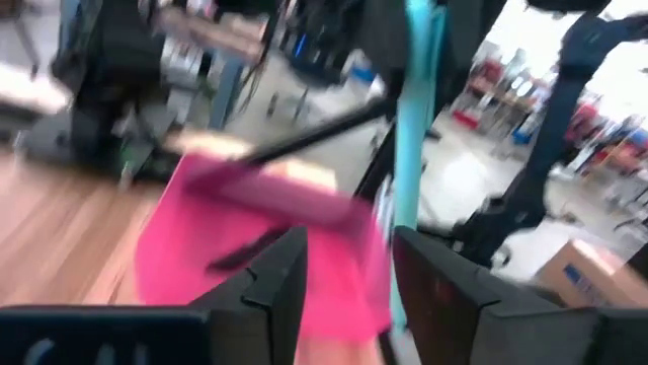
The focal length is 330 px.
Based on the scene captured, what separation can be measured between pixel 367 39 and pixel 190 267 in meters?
0.288

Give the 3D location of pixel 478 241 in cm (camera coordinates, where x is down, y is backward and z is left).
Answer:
(9.8, -56.9, -26.5)

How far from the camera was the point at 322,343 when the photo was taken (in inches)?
12.96

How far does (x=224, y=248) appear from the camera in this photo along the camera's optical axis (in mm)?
380

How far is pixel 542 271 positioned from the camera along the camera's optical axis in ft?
7.974

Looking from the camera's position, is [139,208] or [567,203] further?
[567,203]

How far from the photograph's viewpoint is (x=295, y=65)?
7.402 ft

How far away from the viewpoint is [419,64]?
0.150 m

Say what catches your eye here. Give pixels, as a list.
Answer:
- light blue pencil (415,132)

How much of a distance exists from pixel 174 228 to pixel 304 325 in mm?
184

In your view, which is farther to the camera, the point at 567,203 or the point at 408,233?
the point at 567,203

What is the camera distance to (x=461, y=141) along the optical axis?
4.679 m

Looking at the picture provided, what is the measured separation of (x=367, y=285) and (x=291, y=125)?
269.5cm

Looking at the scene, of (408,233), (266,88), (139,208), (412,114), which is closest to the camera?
(408,233)

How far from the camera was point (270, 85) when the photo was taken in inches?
138.22

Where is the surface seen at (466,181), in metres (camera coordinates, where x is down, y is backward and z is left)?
(-0.039, -3.436, -1.471)

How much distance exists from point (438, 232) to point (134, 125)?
50.9cm

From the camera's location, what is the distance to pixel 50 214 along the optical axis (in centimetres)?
32.6
